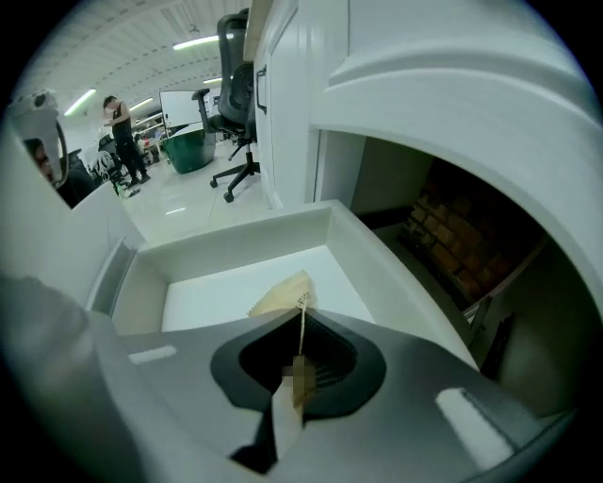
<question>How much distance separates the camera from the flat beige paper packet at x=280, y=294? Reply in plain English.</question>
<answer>It's 12 cm away.</answer>
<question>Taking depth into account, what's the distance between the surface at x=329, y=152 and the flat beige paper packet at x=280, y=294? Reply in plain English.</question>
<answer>Around 15 cm, point to point.</answer>
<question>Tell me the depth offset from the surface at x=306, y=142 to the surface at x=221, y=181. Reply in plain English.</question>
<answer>104 cm behind.</answer>
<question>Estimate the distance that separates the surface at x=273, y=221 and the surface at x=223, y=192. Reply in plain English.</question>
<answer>Close to 110 cm.</answer>
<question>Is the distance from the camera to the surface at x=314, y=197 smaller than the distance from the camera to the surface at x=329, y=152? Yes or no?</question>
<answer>no</answer>
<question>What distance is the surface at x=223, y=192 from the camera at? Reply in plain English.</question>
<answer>It's about 100 cm away.</answer>
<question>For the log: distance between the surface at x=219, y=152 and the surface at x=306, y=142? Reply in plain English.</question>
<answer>Approximately 311 cm.</answer>
